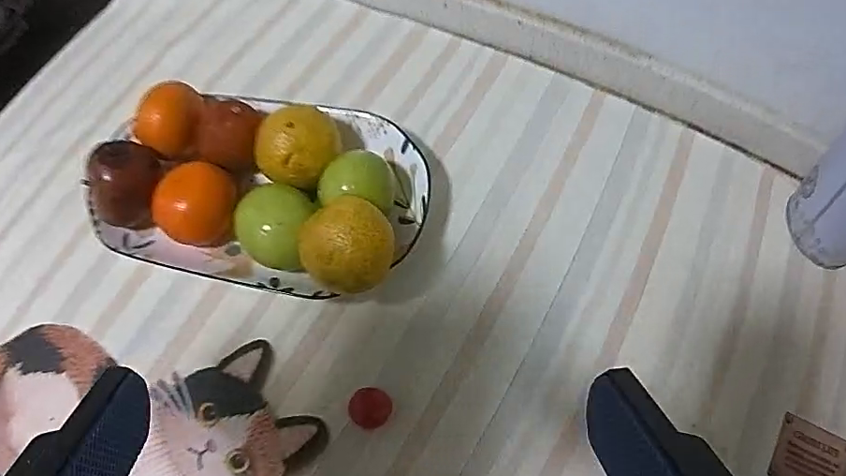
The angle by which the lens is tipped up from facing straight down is 28 deg.
